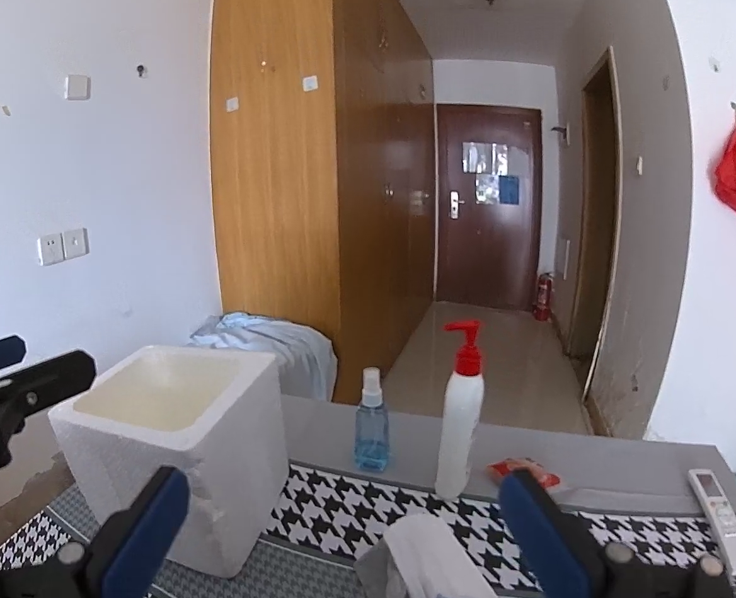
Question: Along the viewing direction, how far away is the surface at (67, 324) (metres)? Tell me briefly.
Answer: Roughly 0.93 meters.

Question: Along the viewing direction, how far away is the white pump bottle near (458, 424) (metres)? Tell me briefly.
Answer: Roughly 0.36 meters.

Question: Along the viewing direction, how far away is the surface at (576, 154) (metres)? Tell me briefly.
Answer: Roughly 2.55 meters.

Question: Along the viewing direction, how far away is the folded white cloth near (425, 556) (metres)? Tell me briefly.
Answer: Roughly 0.27 meters.

